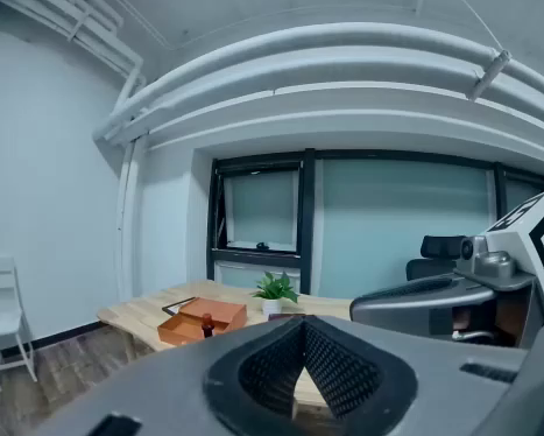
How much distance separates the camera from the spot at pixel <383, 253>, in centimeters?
The range from the camera to the spot at pixel <383, 253> is 117.5 centimeters.
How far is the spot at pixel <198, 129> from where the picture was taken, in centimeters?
Measured from the camera, the spot at pixel <198, 129> is 148.8 centimeters away.
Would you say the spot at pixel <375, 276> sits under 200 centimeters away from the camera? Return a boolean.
True
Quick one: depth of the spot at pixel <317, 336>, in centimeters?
The range from the camera to the spot at pixel <317, 336> is 8.2 centimeters.
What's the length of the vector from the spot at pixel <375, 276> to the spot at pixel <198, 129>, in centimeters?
Measured in 3D, the distance from the spot at pixel <375, 276> to the spot at pixel <198, 129> is 195.5 centimeters.
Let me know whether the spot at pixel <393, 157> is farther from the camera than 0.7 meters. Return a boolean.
True
